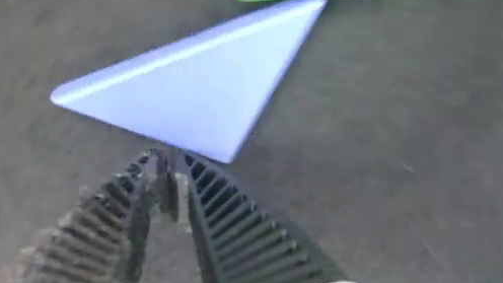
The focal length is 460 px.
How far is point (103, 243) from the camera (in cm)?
8.9
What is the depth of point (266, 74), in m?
0.112
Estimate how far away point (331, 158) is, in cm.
13.3
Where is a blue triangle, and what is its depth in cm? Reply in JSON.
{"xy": [190, 97], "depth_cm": 11.4}
